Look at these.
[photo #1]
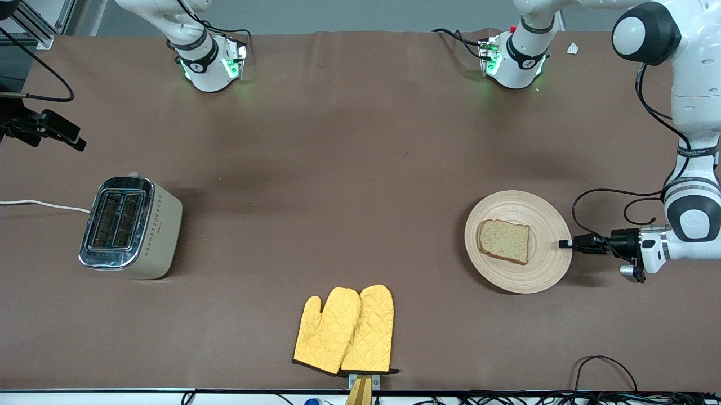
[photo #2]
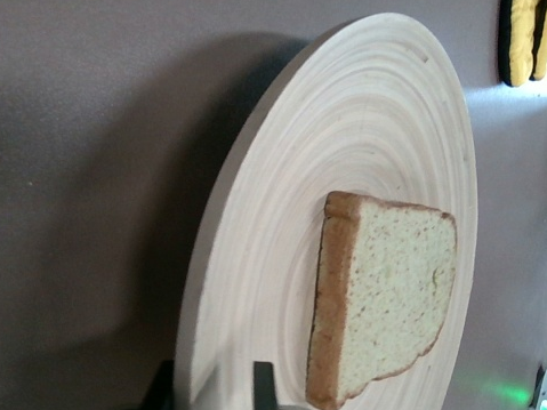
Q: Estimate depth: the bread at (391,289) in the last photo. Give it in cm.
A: 26.3 centimetres
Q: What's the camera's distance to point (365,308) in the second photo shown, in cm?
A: 24.4 centimetres
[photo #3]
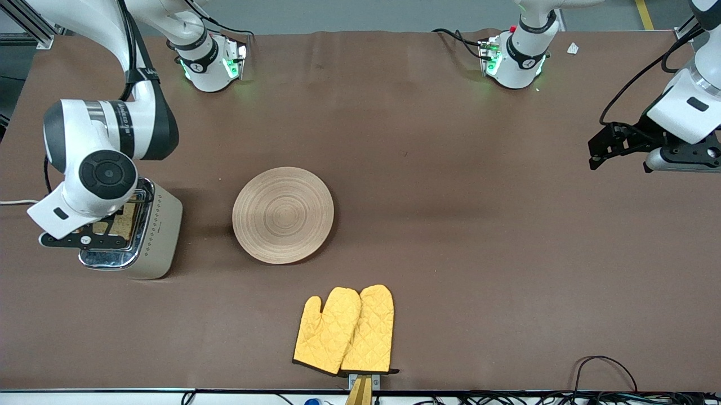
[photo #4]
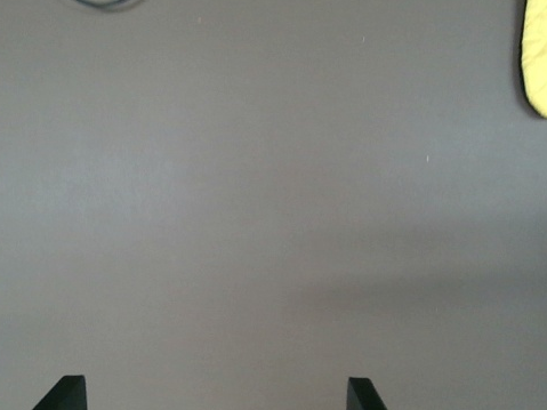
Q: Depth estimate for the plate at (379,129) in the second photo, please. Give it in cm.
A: 25.5 centimetres
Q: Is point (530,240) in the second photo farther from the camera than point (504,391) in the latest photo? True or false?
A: true
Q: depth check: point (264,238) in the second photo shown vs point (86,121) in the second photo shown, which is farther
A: point (264,238) in the second photo shown
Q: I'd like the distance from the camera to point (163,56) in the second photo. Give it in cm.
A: 16.9 centimetres
